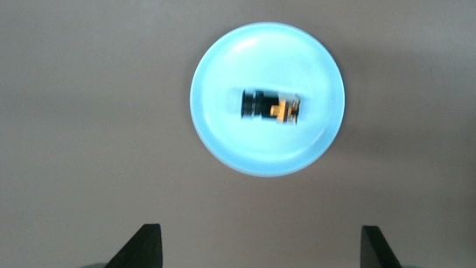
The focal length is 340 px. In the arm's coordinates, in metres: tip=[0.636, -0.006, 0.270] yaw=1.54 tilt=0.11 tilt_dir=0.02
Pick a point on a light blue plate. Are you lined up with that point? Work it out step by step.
Light blue plate: at (276, 57)
Where the gripper would land: (273, 124)
Offset right in the image ≈ 0.006 m
Offset up in the image ≈ 0.083 m
Image right, in the arm's axes = (cos(yaw), sin(yaw)) = (cos(1.54), sin(1.54)) = (0.031, 1.000)
Image up, in the arm's axes = (-sin(yaw), cos(yaw)) = (-1.000, 0.031)
Move = offset right × image right + offset up × image up = 0.006 × (0.031, 1.000) + 0.083 × (-1.000, 0.031) = (-0.083, 0.009) m
Goal = tip + move = (0.636, -0.006) + (-0.083, 0.009) = (0.553, 0.003) m
Length of the move = √((-0.083)² + 0.009²) = 0.083 m
Lined up (within 0.02 m)? 0.083 ≥ 0.02, so no
